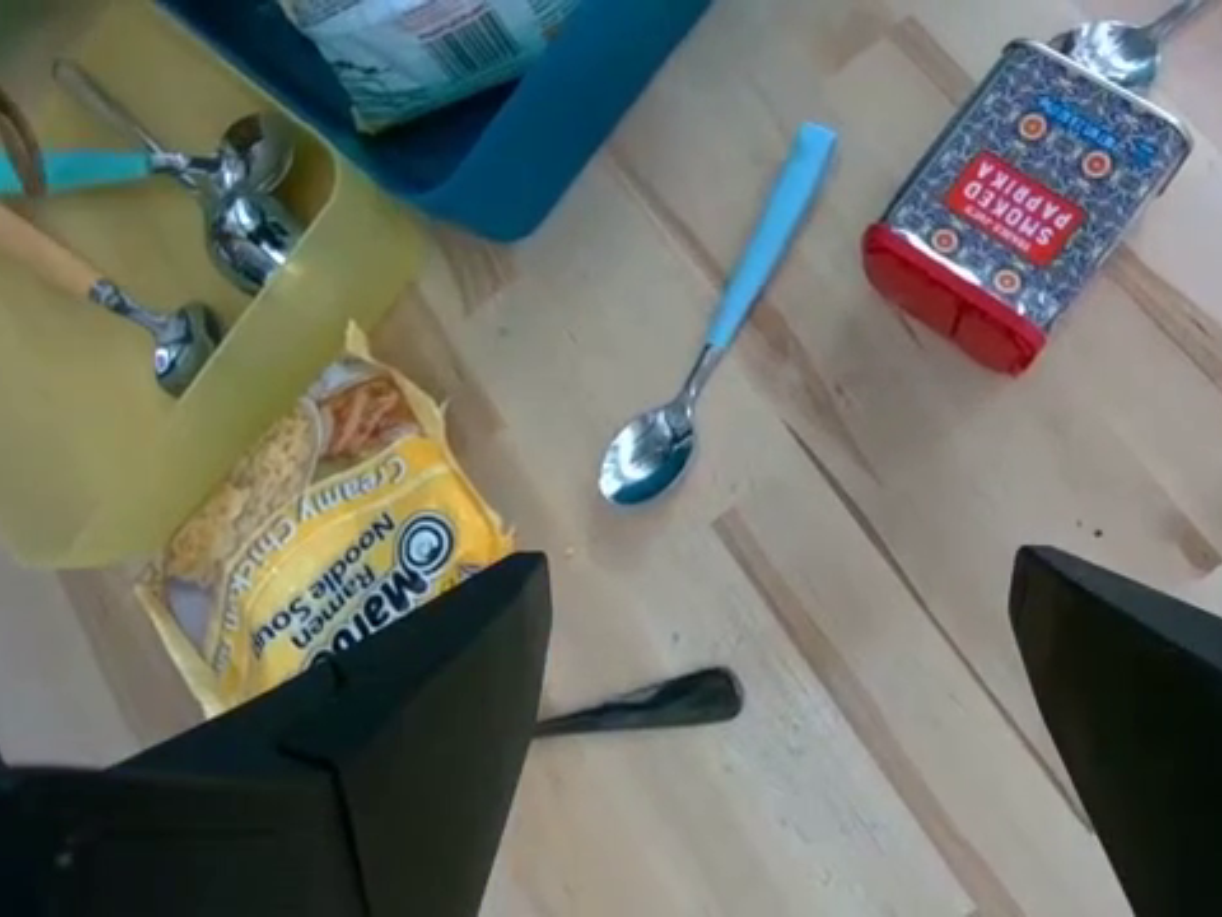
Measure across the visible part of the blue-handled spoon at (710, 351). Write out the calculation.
Actual size ≈ 15.3 cm
Opposite edges: (619, 504), (837, 142)
Size in pixels = √((837 - 619)² + (504 - 142)²) = 423 px
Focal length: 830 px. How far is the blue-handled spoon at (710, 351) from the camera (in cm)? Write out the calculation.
Distance = focal length × actual size / size in pixels = 830 × 15.3 / 423 = 30.0 cm
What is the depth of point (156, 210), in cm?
37.8
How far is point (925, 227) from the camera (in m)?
0.255
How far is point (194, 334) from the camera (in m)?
0.350
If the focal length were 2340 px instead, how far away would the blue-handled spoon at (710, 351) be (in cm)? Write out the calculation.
Distance = focal length × actual size / size in pixels = 2340 × 15.3 / 423 = 84.6 cm
